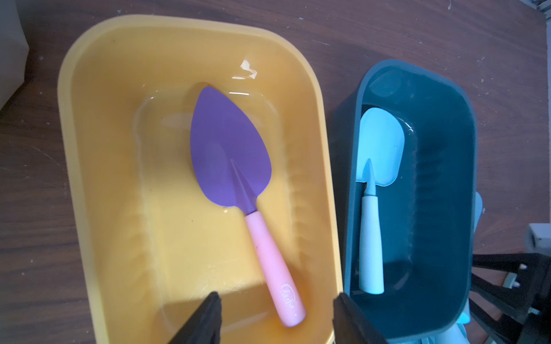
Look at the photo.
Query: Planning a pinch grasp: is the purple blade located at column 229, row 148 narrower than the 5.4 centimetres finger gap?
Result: no
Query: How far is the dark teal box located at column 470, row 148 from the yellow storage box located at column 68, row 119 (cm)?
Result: 34.8 centimetres
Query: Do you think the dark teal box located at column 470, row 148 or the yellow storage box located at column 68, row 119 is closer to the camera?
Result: the yellow storage box
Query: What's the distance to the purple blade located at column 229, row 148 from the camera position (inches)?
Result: 7.2 inches
